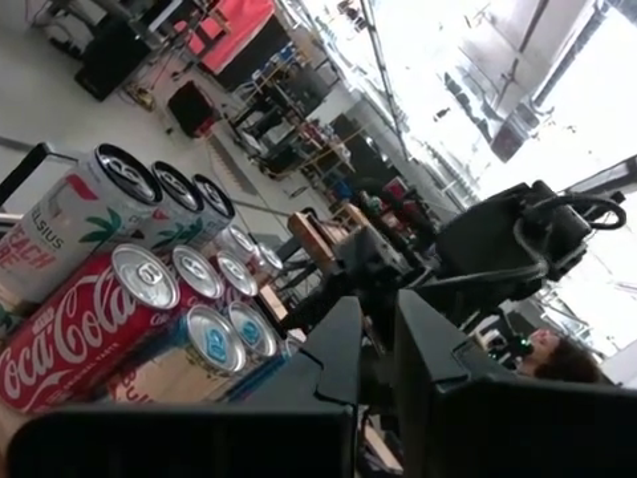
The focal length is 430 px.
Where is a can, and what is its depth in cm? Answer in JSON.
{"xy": [67, 349], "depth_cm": 27.0}
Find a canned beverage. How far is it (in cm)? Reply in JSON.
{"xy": [104, 198], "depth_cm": 26.9}
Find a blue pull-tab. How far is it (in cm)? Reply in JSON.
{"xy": [216, 347], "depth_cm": 28.1}
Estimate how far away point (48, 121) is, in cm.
237.6
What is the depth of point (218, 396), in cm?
28.4
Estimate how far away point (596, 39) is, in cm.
287.5
